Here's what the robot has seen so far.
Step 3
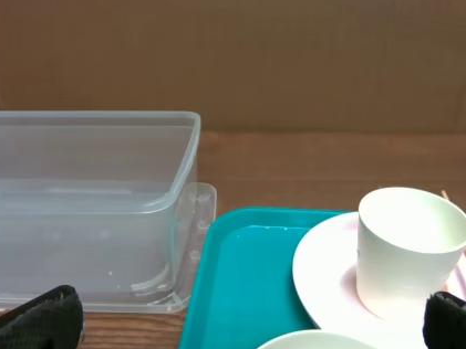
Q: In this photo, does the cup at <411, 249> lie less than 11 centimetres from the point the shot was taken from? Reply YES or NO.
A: NO
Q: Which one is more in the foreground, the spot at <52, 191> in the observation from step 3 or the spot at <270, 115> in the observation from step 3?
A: The spot at <52, 191> in the observation from step 3
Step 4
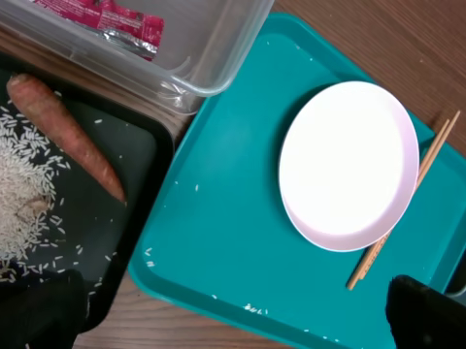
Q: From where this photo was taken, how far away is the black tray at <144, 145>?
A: Approximately 28.7 centimetres
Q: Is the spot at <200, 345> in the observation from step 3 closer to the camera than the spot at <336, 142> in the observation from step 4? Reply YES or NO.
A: YES
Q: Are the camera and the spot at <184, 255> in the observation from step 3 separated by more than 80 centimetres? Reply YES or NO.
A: NO
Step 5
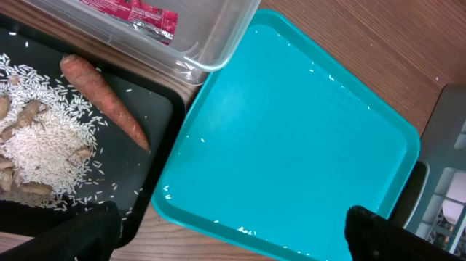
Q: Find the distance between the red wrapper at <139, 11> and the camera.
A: Approximately 22.2 centimetres
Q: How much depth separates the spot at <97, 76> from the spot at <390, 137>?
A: Approximately 17.9 centimetres
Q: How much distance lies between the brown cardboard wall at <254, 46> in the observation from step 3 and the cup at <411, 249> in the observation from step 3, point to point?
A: Approximately 41.9 centimetres
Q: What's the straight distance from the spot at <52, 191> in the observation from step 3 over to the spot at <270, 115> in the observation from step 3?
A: Approximately 34.4 centimetres
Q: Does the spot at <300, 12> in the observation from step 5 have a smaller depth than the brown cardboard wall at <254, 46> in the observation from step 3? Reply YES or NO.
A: YES
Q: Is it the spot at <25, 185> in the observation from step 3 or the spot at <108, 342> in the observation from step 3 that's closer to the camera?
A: The spot at <108, 342> in the observation from step 3
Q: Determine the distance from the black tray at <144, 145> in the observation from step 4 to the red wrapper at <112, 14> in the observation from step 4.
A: Approximately 10.8 centimetres
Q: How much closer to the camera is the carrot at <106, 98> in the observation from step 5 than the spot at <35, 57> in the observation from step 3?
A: 34.5 centimetres
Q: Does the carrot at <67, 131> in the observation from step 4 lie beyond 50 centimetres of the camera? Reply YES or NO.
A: NO
